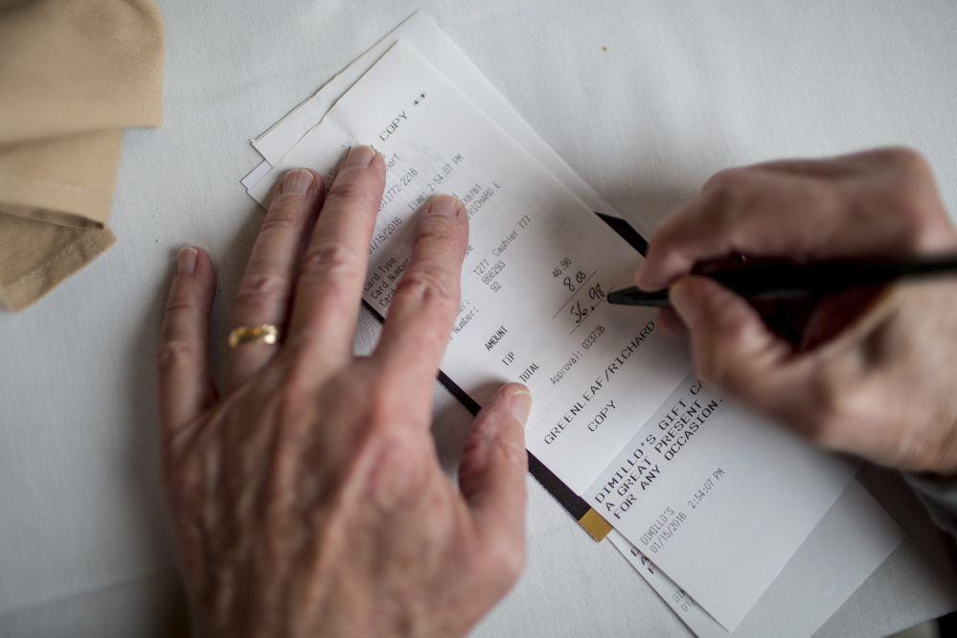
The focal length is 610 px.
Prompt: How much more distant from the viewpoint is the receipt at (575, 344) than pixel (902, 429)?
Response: Depth difference is 43 mm.

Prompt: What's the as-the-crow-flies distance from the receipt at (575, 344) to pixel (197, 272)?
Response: Around 117 mm, point to point.

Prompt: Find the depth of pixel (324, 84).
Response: Depth: 192 mm.

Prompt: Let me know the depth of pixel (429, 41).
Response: Close to 196 mm.

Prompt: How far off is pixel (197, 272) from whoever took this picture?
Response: 183 mm from the camera.

